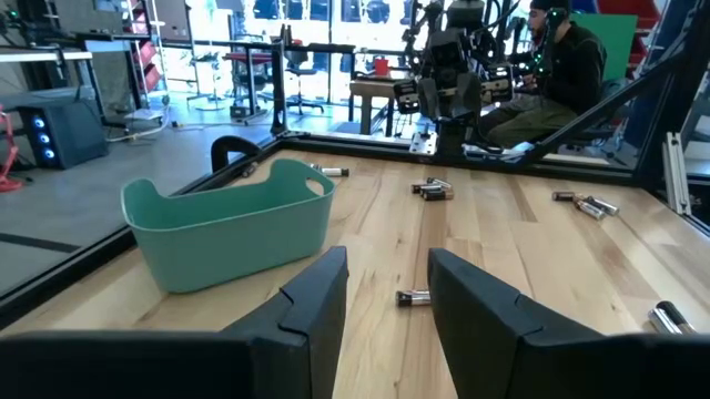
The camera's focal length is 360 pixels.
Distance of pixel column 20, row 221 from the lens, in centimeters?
236.2 centimeters.
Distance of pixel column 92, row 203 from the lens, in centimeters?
263.7 centimeters.
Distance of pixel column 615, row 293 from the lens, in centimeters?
37.6 centimeters.
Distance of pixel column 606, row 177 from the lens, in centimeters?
67.4 centimeters.
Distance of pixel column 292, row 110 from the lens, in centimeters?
411.3 centimeters.
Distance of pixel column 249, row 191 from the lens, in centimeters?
46.3 centimeters.
